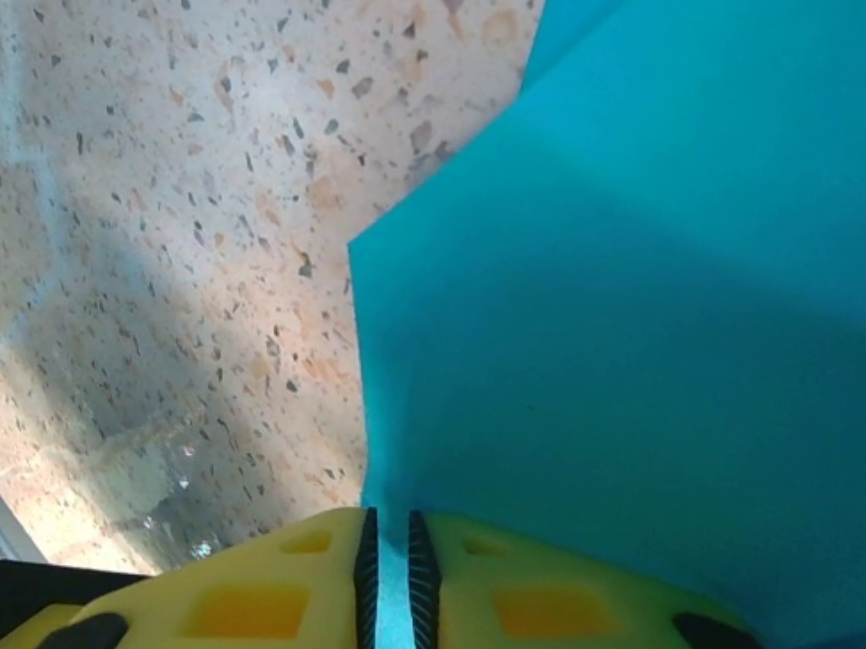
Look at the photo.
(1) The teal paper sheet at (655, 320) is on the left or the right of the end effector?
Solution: Right.
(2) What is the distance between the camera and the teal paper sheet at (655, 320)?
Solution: Approximately 5.9 centimetres.
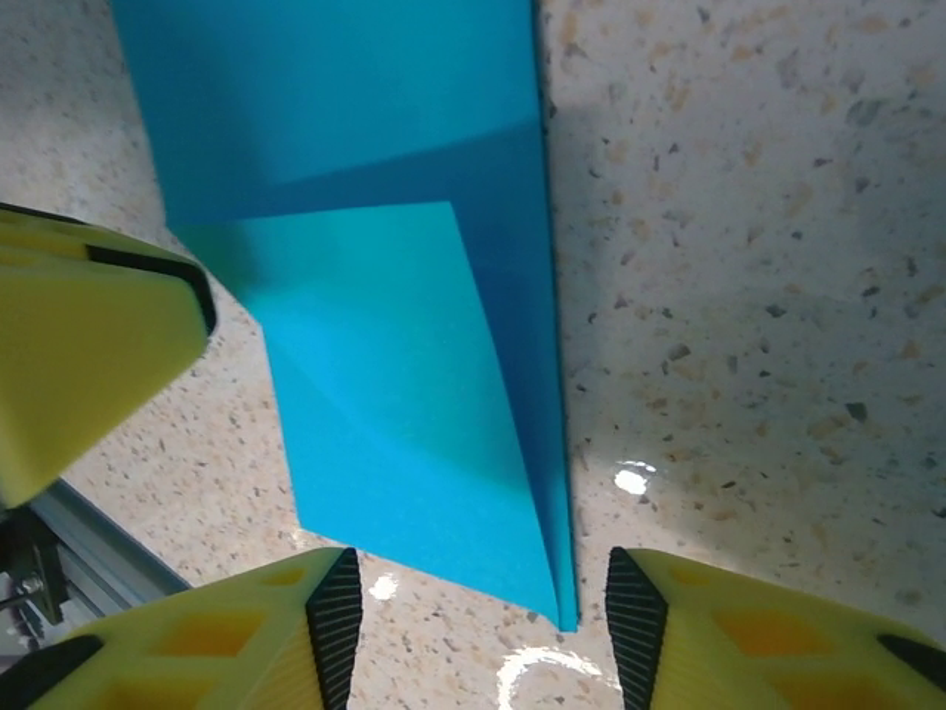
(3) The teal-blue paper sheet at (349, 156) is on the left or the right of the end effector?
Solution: Left.
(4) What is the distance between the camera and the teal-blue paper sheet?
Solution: Approximately 12.4 centimetres.
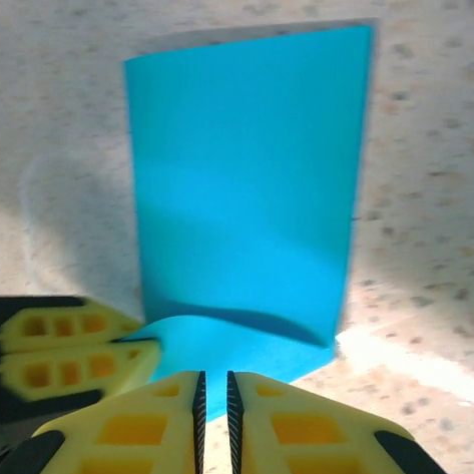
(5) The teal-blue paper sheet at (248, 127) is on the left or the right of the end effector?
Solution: Right.
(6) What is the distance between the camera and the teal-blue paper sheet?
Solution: Approximately 13.0 centimetres.
